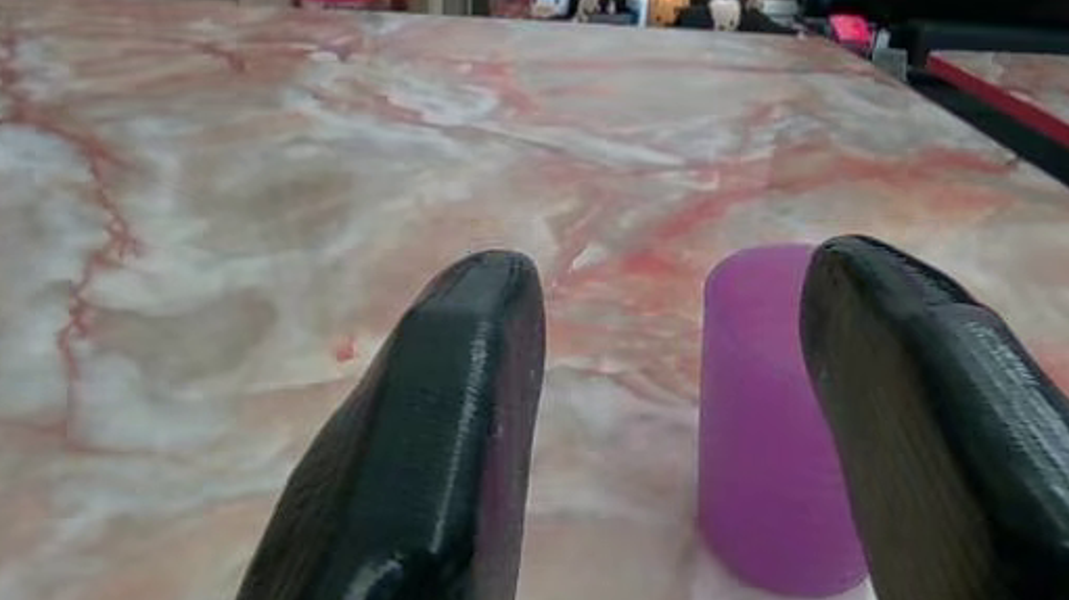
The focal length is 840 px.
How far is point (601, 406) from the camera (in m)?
0.309
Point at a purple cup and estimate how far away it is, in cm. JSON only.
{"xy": [775, 511], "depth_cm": 22.0}
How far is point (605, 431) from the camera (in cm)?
29.6
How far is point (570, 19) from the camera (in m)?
1.495
